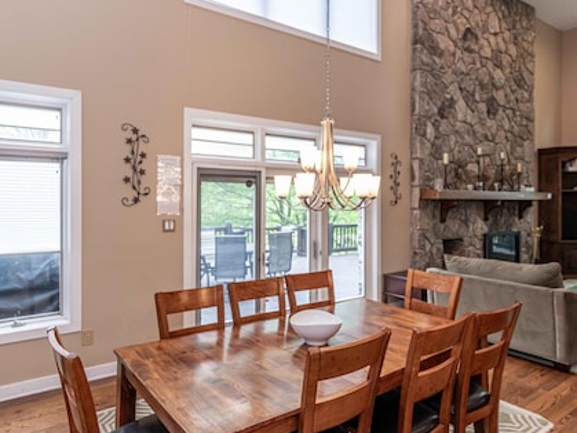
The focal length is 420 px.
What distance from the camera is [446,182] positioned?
21.5ft

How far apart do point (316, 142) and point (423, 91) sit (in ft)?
6.76

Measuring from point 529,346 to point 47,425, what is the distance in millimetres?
4180

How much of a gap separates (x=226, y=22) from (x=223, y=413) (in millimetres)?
3907

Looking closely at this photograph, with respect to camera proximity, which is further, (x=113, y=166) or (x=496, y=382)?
(x=113, y=166)

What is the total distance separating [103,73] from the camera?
3547mm

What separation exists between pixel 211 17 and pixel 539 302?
4103 millimetres

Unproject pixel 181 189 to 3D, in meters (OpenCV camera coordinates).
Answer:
(-1.03, -0.25, 3.95)

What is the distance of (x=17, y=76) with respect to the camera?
3.15 metres

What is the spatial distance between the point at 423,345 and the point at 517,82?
26.1 feet

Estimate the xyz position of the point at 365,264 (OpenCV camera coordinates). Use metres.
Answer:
(1.03, 0.65, 5.64)

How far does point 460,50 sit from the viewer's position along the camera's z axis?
271 inches

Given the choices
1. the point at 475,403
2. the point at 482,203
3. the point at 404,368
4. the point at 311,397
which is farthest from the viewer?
the point at 482,203

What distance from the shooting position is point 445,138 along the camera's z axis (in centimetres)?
658

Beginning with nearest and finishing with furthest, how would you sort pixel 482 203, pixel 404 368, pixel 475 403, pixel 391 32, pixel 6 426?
pixel 404 368
pixel 475 403
pixel 6 426
pixel 391 32
pixel 482 203

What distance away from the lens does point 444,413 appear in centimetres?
200

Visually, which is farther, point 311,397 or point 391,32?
point 391,32

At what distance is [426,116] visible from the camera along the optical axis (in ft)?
20.4

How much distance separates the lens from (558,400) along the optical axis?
3289mm

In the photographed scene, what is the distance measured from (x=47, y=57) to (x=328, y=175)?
7.91 ft

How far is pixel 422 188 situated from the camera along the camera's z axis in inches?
241

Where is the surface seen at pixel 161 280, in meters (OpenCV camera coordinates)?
(-1.20, 0.61, 3.84)

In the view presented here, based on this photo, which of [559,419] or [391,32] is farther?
[391,32]
